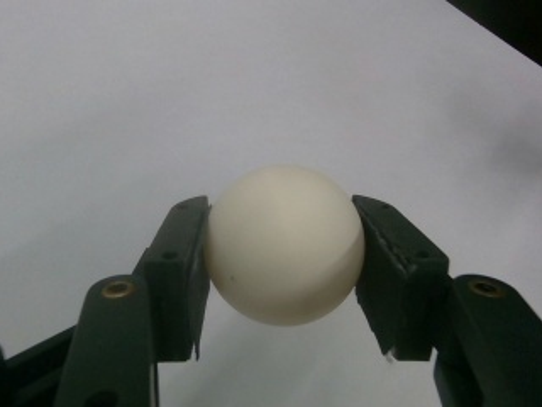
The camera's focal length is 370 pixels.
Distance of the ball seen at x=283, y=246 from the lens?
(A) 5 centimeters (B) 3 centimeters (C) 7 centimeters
C
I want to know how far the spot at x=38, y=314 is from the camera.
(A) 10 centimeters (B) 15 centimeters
B
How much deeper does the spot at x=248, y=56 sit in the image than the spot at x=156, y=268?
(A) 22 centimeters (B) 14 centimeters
A
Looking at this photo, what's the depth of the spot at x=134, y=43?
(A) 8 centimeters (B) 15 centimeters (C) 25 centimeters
C
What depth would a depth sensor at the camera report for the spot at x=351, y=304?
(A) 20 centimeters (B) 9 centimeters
A
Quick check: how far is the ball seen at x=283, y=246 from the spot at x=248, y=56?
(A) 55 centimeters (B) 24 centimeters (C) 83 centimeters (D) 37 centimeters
B
